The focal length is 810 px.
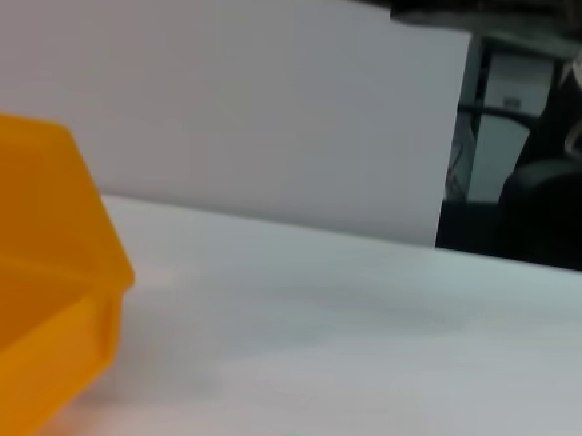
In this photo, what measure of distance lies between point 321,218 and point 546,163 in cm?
67.3

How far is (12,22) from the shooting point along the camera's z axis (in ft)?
2.140

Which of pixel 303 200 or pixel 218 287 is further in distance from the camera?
pixel 303 200

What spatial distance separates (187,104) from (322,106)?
0.108 m

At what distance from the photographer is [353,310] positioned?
1.652 feet

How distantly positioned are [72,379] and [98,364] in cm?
2.0

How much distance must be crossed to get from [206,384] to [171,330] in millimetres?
62

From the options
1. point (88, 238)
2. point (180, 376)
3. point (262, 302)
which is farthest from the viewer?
point (262, 302)

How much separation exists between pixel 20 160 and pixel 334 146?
33.2cm

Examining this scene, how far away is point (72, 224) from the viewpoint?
0.346 metres

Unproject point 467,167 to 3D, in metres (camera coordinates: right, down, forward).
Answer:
(0.515, -0.148, 2.348)

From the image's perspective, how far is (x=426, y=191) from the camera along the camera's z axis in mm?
642

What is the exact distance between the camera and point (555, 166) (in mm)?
1207

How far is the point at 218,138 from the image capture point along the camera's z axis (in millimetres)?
653

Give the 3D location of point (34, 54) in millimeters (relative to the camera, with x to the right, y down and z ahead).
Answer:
(-203, -131, 657)

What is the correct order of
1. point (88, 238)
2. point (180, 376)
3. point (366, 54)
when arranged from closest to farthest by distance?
point (88, 238) < point (180, 376) < point (366, 54)

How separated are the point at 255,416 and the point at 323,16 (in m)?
0.341

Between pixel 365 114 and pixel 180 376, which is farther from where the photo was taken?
pixel 365 114

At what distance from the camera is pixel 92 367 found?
1.105 feet

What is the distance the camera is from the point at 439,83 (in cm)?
61.7

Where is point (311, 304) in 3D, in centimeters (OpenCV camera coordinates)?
(1.3, 5.4, 50.4)

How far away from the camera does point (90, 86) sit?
65.8cm
